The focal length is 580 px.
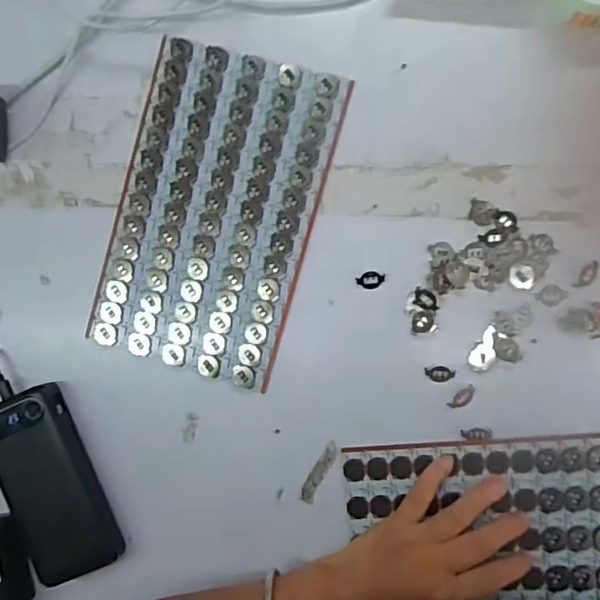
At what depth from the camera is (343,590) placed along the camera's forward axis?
414mm

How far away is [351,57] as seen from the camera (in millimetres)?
456

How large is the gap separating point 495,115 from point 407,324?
16.8 cm

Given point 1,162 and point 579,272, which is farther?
point 1,162

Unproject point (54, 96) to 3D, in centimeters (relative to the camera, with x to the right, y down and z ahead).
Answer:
(-20.3, -16.8, 48.1)

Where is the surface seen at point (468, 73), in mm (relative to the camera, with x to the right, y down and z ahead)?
(125, -168, 444)

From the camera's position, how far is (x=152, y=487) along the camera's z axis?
0.470 meters

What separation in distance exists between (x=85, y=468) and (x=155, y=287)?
0.527ft

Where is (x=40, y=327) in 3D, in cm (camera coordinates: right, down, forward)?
(-21.9, 2.3, 48.2)

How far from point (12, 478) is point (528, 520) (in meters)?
0.409

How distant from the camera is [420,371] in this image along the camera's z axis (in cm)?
45.1

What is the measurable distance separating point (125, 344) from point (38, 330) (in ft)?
0.258

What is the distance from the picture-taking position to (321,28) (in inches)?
18.04

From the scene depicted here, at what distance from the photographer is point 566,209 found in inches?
17.38

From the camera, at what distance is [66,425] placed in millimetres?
469

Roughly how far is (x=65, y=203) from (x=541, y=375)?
1.325 feet

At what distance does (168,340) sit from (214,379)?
49mm

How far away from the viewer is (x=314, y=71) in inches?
18.09

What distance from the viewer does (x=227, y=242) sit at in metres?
0.465
